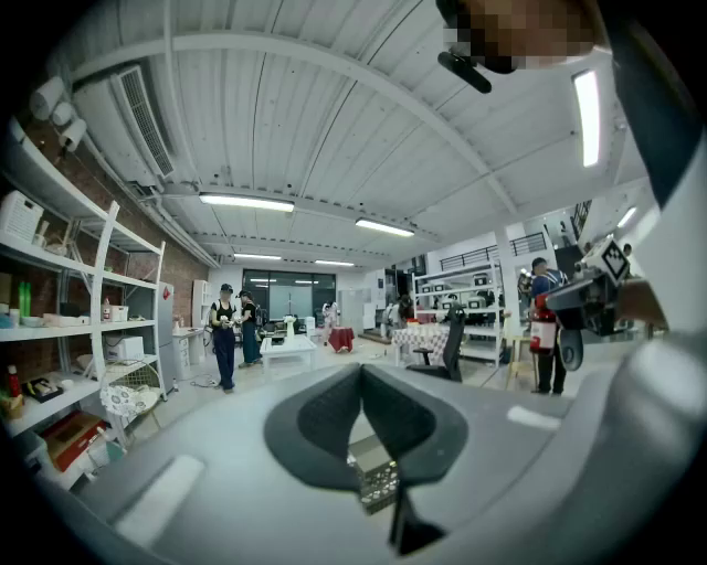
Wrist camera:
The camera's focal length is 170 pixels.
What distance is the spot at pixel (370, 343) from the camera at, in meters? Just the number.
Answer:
4.631
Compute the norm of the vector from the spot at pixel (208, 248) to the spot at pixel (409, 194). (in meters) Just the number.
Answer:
5.070
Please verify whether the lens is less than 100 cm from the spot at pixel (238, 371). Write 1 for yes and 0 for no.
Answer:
0
